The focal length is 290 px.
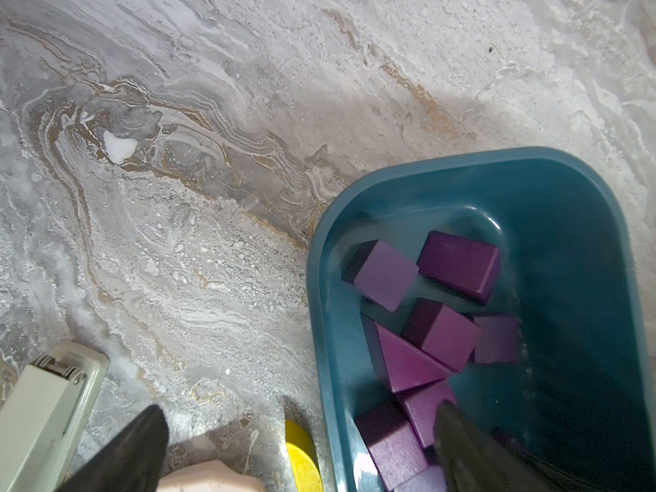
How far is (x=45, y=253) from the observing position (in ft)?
0.55

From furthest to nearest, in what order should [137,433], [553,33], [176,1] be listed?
[553,33] > [176,1] > [137,433]

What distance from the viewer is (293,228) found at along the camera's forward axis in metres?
0.20

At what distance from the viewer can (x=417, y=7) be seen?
215 mm

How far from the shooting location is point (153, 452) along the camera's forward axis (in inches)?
3.18

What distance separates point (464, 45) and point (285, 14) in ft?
0.42

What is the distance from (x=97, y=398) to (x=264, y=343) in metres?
0.11

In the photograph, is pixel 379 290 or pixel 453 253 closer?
pixel 379 290

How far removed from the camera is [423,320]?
0.616ft

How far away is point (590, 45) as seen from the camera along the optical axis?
23.9cm

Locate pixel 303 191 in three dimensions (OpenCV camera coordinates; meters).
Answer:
(-0.018, -0.034, 0.197)

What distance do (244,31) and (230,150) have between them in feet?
0.25

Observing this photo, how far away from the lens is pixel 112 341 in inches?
6.75

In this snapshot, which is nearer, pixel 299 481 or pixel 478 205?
pixel 299 481

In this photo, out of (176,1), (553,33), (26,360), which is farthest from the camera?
(553,33)

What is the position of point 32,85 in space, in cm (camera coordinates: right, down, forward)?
(-18.6, -9.5, 16.8)

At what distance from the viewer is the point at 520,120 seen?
22.7 centimetres

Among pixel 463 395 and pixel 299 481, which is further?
pixel 463 395

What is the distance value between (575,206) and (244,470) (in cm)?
24.3

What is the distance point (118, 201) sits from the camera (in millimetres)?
175

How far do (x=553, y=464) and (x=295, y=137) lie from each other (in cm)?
26.7

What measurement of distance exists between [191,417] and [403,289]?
153 mm

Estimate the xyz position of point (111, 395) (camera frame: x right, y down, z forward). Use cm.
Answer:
(-13.7, 8.9, 17.1)
